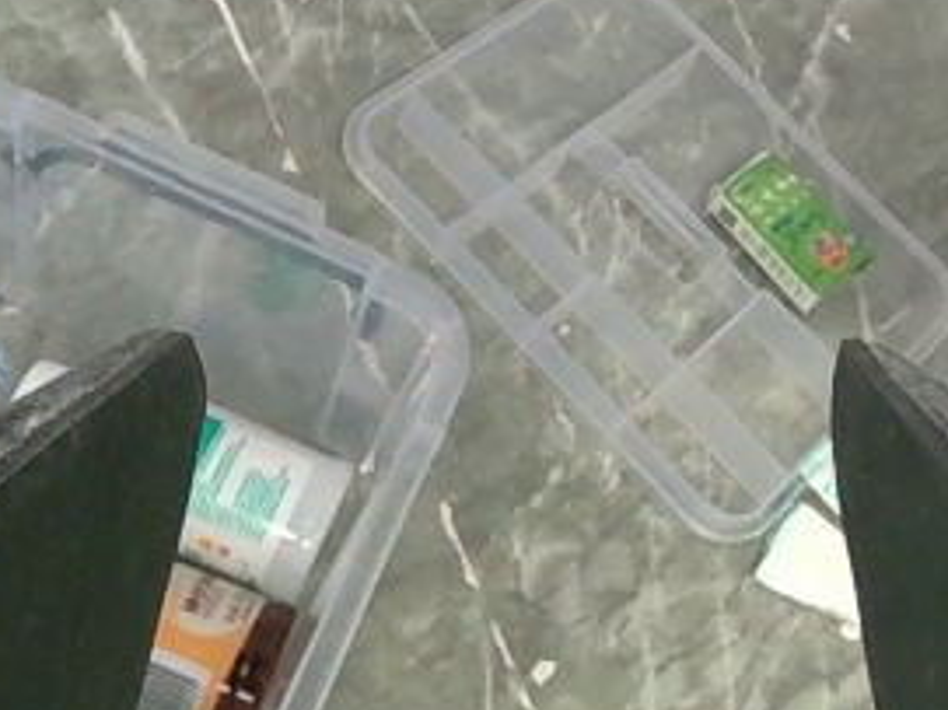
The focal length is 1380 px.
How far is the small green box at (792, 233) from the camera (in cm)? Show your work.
Actual size ≈ 6.0 cm
Endpoints: (738, 173), (839, 285)
Apparent size = sqrt((839 - 738)^2 + (285 - 173)^2) = 151 px
Depth = focal length * actual size / apparent size = 1380 * 6.0 / 151 = 54.8 cm
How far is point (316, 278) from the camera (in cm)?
36.8
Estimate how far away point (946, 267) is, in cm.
56.5
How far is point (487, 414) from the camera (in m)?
0.476
